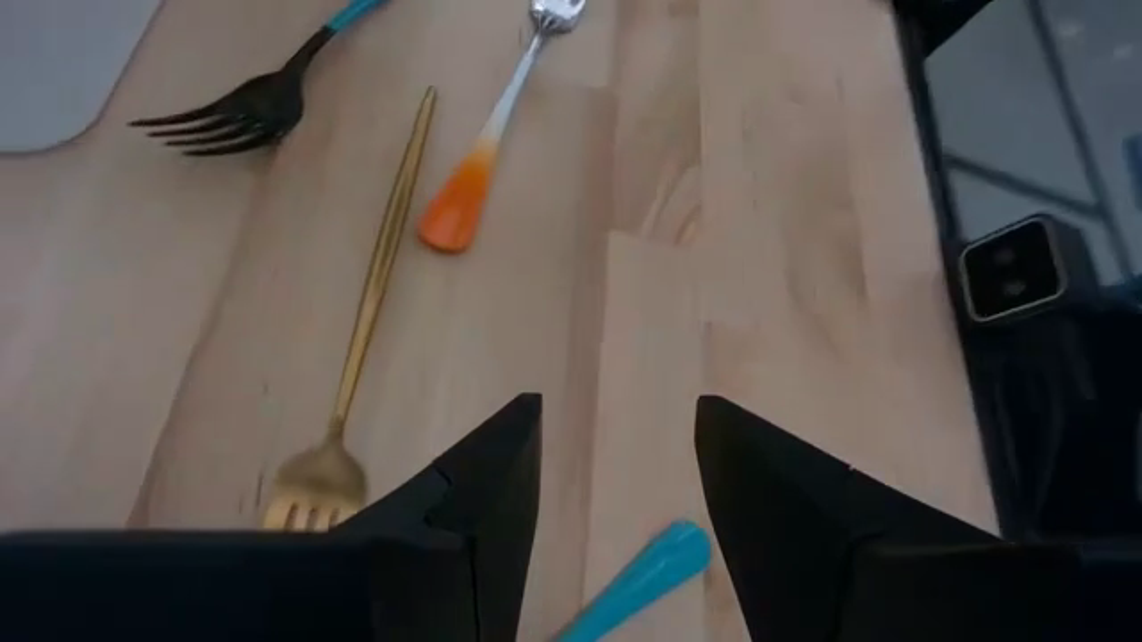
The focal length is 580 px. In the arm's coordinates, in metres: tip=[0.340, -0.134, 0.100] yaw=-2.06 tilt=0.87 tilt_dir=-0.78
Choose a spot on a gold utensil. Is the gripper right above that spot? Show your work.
Gold utensil: pixel (318, 484)
Spot straight below the gripper: (507, 515)
Offset right in the picture ≈ -0.062 m
Offset up in the picture ≈ 0.006 m
Picture right, in the arm's axes = (cos(yaw), sin(yaw)) = (cos(-2.06), sin(-2.06)) = (-0.470, -0.883)
Picture up, in the arm's axes = (-sin(yaw), cos(yaw)) = (0.883, -0.470)
Move = offset right × picture right + offset up × picture up = -0.062 × (-0.470, -0.883) + 0.006 × (0.883, -0.470) = (0.034, 0.052) m
New position = tip + move = (0.340, -0.134) + (0.034, 0.052) = (0.374, -0.082) m
Distance to move = √(0.034² + 0.052²) = 0.062 m
Lined up (within 0.02 m)? 0.062 ≥ 0.02, so no
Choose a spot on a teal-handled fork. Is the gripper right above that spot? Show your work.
Teal-handled fork: pixel (252, 116)
Spot straight below the gripper: (507, 515)
Offset right in the picture ≈ -0.110 m
Offset up in the picture ≈ 0.137 m
Picture right, in the arm's axes = (cos(yaw), sin(yaw)) = (cos(-2.06), sin(-2.06)) = (-0.470, -0.883)
Picture up, in the arm's axes = (-sin(yaw), cos(yaw)) = (0.883, -0.470)
Move = offset right × picture right + offset up × picture up = -0.110 × (-0.470, -0.883) + 0.137 × (0.883, -0.470) = (0.173, 0.033) m
New position = tip + move = (0.340, -0.134) + (0.173, 0.033) = (0.513, -0.101) m
Distance to move = √(0.173² + 0.033²) = 0.176 m
Lined up (within 0.02 m)? 0.176 ≥ 0.02, so no
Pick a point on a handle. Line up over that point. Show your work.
Handle: pixel (450, 222)
Spot straight below the gripper: (507, 515)
Offset right in the picture ≈ -0.031 m
Offset up in the picture ≈ 0.108 m
Picture right, in the arm's axes = (cos(yaw), sin(yaw)) = (cos(-2.06), sin(-2.06)) = (-0.470, -0.883)
Picture up, in the arm's axes = (-sin(yaw), cos(yaw)) = (0.883, -0.470)
Move = offset right × picture right + offset up × picture up = -0.031 × (-0.470, -0.883) + 0.108 × (0.883, -0.470) = (0.110, -0.023) m
New position = tip + move = (0.340, -0.134) + (0.110, -0.023) = (0.450, -0.157) m
Distance to move = √(0.110² + (-0.023)²) = 0.112 m
Lined up before the move (within 0.02 m)? 0.112 ≥ 0.02, so no
